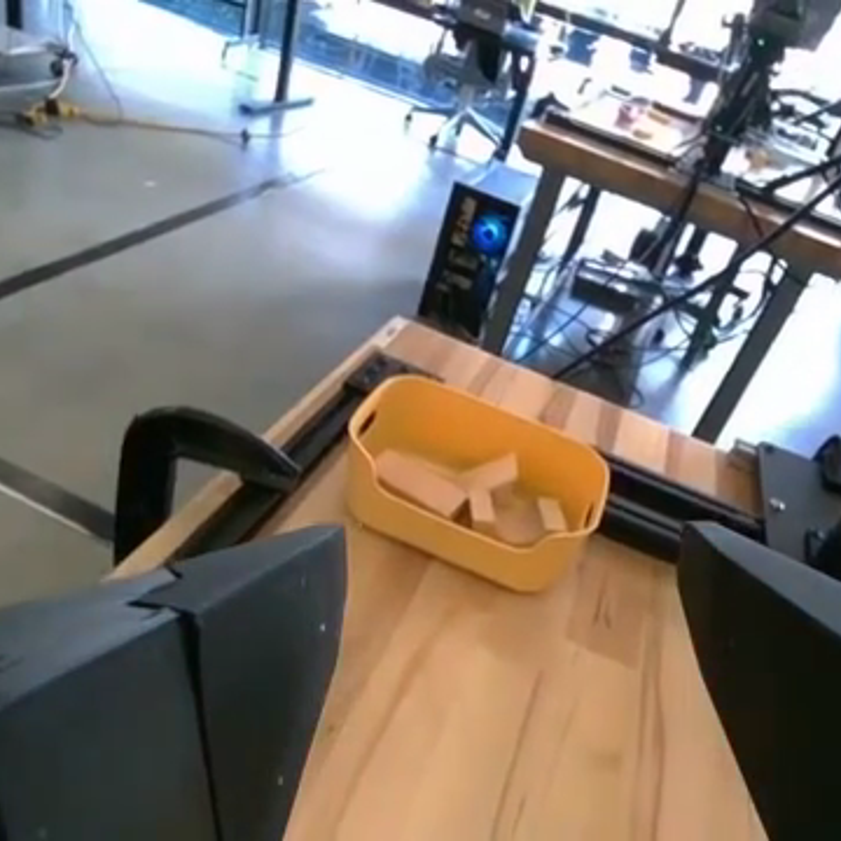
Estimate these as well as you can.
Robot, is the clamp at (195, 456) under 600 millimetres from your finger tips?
yep
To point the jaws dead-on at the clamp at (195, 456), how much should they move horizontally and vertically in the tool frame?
left by 154 millimetres, down by 107 millimetres
